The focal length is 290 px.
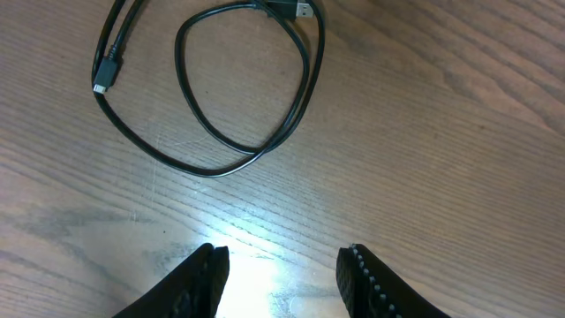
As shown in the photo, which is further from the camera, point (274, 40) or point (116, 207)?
point (116, 207)

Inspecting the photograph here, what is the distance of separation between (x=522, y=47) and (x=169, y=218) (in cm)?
30.9

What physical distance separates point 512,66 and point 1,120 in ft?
1.297

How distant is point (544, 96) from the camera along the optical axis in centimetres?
22.6

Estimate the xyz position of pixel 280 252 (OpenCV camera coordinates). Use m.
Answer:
(-0.004, 0.079, 0.245)

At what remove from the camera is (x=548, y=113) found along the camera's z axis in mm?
228

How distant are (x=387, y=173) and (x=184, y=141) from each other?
165 mm

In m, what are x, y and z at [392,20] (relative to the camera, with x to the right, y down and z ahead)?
(0.080, -0.103, 0.211)

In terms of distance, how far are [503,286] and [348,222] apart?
0.525ft

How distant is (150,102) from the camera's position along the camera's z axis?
0.218m

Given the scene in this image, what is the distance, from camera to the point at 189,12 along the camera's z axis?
206 mm

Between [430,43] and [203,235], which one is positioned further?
[203,235]

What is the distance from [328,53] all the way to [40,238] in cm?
27.9

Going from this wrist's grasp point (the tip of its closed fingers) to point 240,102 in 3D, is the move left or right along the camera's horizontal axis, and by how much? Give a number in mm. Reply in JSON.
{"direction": "left", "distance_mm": 33}

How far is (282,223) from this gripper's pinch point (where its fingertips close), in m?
0.146

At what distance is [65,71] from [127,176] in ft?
0.290

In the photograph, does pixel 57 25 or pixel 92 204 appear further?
pixel 92 204

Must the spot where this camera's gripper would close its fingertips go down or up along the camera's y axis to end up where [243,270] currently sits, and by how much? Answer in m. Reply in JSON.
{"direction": "down", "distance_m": 0.063}

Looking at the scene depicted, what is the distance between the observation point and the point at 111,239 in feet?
0.783

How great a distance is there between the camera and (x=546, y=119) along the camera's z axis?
229 millimetres

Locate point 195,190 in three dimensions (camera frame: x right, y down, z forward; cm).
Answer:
(-7.2, 2.5, 23.2)

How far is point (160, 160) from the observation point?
22.5cm

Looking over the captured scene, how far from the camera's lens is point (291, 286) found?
252 mm

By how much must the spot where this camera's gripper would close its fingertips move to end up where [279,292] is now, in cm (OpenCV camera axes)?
(-0.3, 8.4, 15.8)

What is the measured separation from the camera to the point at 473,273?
0.837 ft
